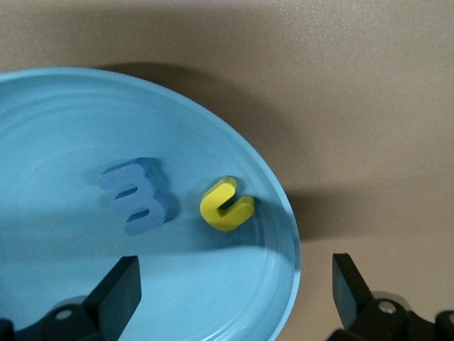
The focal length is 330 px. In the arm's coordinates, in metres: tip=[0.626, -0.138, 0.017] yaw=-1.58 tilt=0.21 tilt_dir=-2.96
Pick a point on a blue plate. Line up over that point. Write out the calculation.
Blue plate: pixel (62, 125)
Spot straight below the gripper: (237, 240)
Offset right in the image ≈ -0.080 m
Offset up in the image ≈ 0.067 m
Image right, in the arm's axes = (cos(yaw), sin(yaw)) = (cos(-1.58), sin(-1.58)) = (-0.009, -1.000)
Image up, in the arm's axes = (-sin(yaw), cos(yaw)) = (1.000, -0.009)
Move = offset right × image right + offset up × image up = -0.080 × (-0.009, -1.000) + 0.067 × (1.000, -0.009) = (0.068, 0.079) m
Goal = tip + move = (0.626, -0.138) + (0.068, 0.079) = (0.694, -0.059) m
Distance to move = √(0.068² + 0.079²) = 0.104 m
Lined up already (within 0.02 m)? 0.104 ≥ 0.02, so no
